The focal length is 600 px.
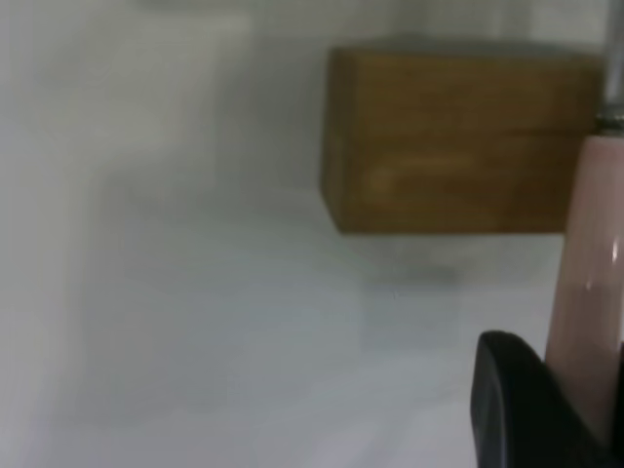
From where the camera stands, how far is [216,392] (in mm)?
150

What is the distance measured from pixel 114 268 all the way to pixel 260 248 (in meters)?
0.033

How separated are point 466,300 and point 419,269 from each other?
0.015 metres

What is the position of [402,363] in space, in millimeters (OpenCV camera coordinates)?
(22, 32, 154)

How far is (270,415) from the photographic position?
0.508 ft

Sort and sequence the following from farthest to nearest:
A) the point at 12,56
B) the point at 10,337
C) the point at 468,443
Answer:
the point at 468,443, the point at 10,337, the point at 12,56

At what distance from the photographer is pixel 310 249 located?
0.140 meters

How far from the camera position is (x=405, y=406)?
0.159 meters

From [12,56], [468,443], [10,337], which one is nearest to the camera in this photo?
[12,56]

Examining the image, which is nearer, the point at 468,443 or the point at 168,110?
the point at 168,110

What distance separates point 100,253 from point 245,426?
5.8 cm

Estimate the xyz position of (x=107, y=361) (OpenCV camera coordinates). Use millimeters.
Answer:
(-50, 29, 144)

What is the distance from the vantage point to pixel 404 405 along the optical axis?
15.9 cm

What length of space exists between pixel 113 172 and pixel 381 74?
61 millimetres

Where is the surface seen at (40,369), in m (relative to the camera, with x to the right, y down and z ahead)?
(-0.066, 0.030, 0.142)

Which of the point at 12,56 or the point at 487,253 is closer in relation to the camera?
the point at 12,56

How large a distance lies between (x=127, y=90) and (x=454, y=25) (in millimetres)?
70

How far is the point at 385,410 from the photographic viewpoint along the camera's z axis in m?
0.159

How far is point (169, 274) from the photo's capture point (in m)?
0.138

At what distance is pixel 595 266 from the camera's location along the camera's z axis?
0.101m

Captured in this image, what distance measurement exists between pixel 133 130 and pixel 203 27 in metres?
0.026

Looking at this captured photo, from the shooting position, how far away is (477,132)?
0.363 ft
